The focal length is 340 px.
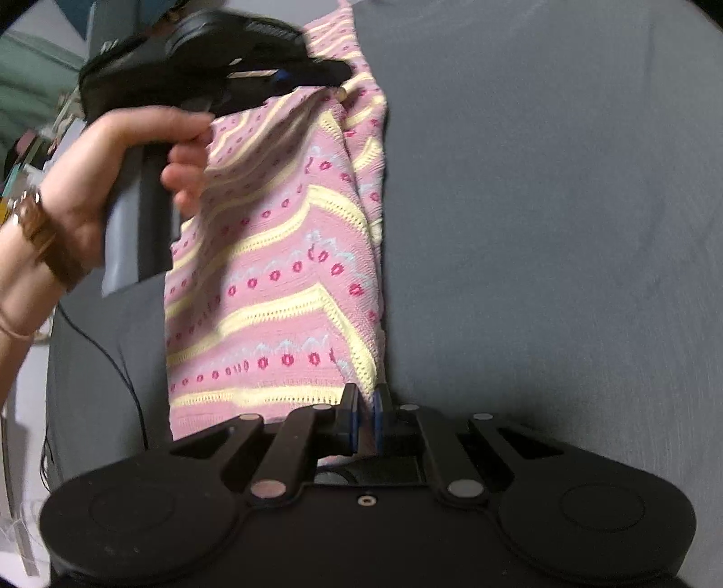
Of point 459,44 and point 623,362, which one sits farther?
point 459,44

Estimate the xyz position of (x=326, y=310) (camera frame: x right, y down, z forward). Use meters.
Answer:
(-0.022, -0.001, 0.178)

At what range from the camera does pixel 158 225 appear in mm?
163

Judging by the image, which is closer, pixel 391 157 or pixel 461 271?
pixel 461 271

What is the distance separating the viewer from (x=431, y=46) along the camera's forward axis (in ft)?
0.77

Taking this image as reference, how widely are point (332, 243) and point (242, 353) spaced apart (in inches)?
3.52

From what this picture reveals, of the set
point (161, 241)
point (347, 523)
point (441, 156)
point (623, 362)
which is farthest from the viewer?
point (441, 156)

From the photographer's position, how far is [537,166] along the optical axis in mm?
171

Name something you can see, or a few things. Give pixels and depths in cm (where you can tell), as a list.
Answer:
- black cable (112, 361)
- grey sheet (542, 225): 16.3 cm

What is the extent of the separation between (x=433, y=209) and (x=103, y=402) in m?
0.47

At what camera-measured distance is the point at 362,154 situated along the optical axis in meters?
0.22

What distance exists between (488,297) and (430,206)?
0.07 m

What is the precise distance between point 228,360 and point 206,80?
190mm

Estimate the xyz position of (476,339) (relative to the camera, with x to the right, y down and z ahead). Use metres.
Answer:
(0.056, 0.014, 0.166)

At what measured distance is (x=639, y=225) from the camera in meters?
0.14

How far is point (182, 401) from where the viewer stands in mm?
219

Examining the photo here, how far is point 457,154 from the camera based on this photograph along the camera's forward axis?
19.9 centimetres

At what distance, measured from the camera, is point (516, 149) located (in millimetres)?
180
